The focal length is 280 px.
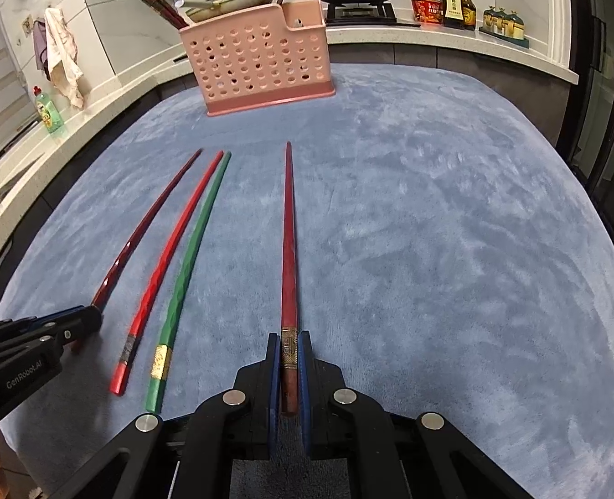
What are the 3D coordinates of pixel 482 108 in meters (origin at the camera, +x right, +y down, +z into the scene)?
(0.242, -0.197, 0.297)

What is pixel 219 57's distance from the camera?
0.959 ft

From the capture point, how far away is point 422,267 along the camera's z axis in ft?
0.512

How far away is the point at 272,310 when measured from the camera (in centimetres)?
15.2

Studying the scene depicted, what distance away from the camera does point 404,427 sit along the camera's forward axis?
0.065 meters

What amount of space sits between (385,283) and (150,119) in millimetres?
518

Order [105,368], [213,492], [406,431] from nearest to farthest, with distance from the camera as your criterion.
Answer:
[213,492] → [406,431] → [105,368]

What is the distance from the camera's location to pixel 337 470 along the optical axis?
0.310 feet

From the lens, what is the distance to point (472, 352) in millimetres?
120

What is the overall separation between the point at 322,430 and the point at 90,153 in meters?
0.679

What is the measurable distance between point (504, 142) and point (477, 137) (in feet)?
0.115

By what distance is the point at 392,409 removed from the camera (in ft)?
0.360

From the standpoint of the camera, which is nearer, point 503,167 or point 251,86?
point 503,167

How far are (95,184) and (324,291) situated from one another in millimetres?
357

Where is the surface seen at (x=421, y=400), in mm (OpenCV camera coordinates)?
(54, 68, 110)

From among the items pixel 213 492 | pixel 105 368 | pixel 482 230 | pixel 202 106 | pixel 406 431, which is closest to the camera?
pixel 213 492

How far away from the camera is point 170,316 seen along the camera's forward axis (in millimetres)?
152

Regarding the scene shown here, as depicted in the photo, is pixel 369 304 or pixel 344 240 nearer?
pixel 369 304

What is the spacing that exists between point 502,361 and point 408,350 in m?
0.055

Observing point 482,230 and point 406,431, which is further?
point 482,230

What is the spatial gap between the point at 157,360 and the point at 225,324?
4.6 cm

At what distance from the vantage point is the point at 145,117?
1.513ft

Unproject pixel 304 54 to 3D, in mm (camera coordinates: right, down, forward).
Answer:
(1, -251, 300)
